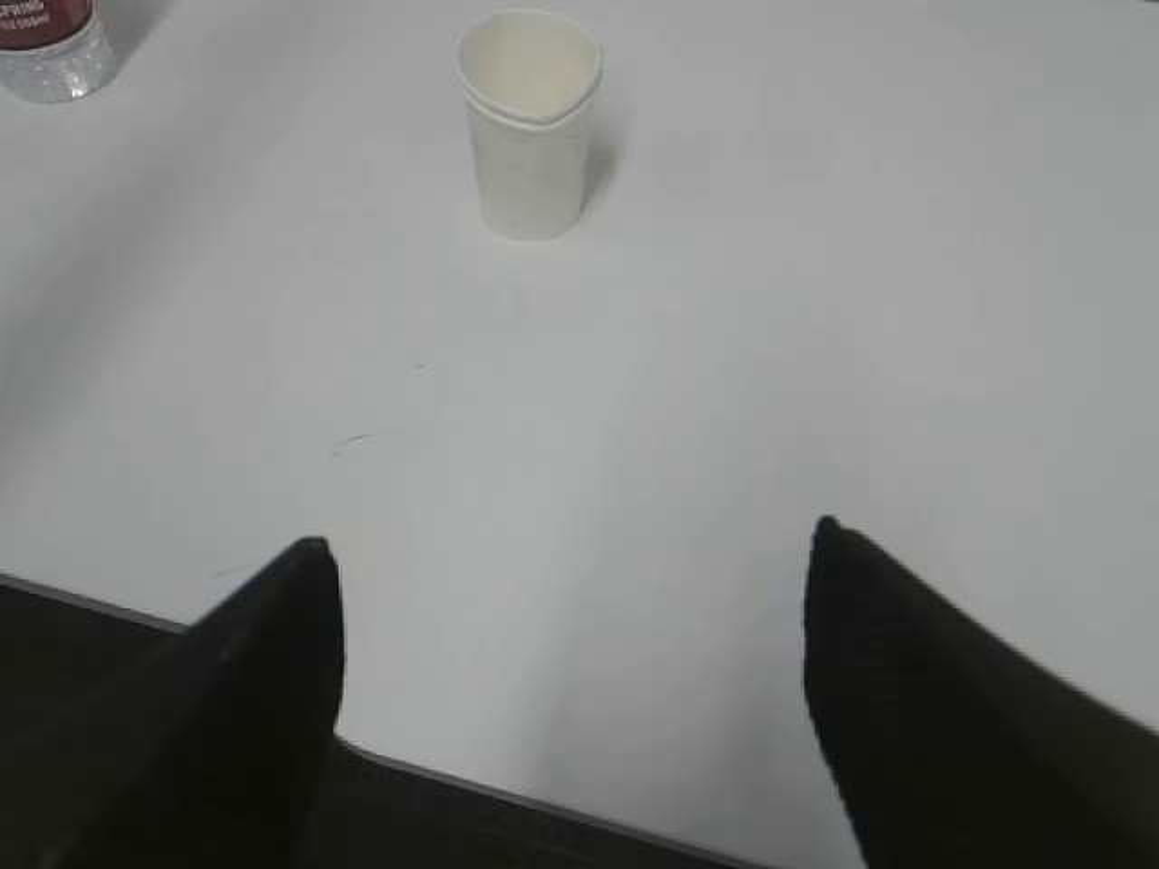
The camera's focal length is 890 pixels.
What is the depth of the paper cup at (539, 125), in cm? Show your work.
Actual span ≈ 5.5 cm
Opposite edges: (469, 125), (589, 125)
Span in the image = 589 − 469 = 120 px
Depth = focal length × actual span / span in the image = 890 × 5.5 / 120 = 40.8 cm
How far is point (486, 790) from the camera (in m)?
0.310
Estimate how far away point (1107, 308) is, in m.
0.449
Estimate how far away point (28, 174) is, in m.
0.473
